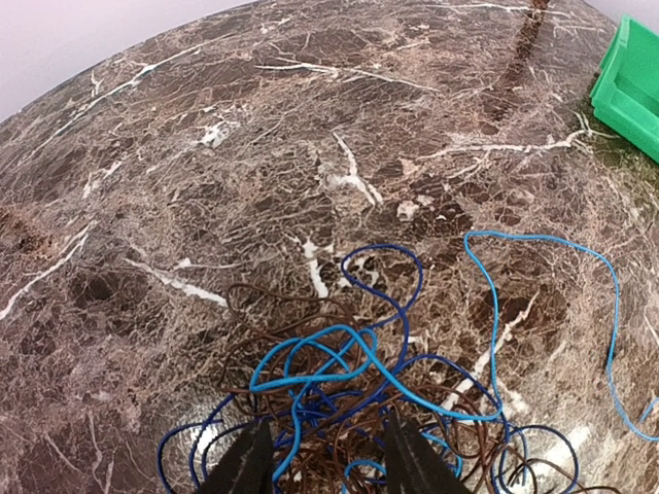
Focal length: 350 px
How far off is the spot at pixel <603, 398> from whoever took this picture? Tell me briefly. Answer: It's about 15.2 centimeters away.
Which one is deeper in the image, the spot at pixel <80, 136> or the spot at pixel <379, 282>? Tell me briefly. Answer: Probably the spot at pixel <80, 136>.
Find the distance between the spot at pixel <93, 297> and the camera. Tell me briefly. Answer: The spot at pixel <93, 297> sits about 20.3 centimeters away.
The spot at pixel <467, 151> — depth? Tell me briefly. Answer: Somewhere near 24.0 centimeters.
